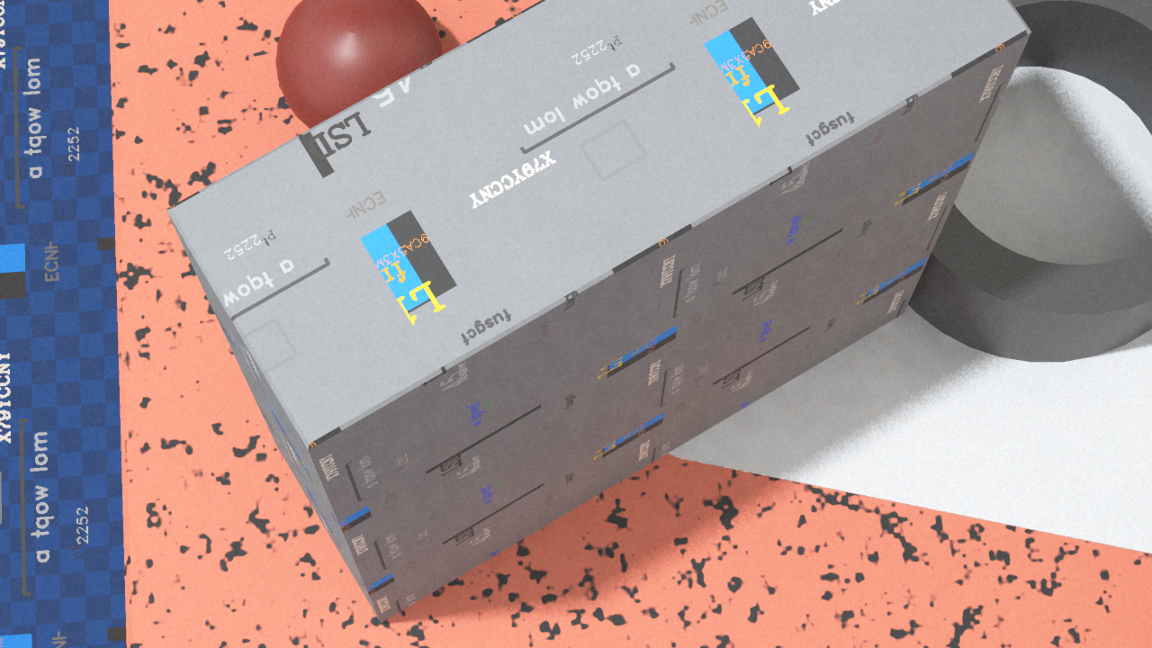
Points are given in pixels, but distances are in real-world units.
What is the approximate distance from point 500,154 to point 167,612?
9.29 inches

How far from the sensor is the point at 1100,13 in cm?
69.8

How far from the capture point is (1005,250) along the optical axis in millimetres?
674

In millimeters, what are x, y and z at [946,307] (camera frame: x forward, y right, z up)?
(699, 102, 5)

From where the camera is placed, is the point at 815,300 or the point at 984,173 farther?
the point at 984,173

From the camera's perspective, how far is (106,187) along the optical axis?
5.664 ft

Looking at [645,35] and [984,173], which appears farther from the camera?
[984,173]

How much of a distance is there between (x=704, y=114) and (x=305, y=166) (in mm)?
81

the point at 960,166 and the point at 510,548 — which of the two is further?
the point at 510,548

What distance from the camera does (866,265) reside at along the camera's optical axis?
633 mm

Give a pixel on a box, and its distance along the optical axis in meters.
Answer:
(582, 251), 0.507 meters

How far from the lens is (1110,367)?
0.71m

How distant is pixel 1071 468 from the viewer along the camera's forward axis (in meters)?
0.71

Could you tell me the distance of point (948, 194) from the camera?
61.4cm

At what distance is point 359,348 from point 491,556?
0.21 m

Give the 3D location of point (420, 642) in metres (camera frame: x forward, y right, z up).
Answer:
(0.694, -0.042, -0.087)

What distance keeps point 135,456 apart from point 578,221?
241mm

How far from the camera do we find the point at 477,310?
1.652 ft
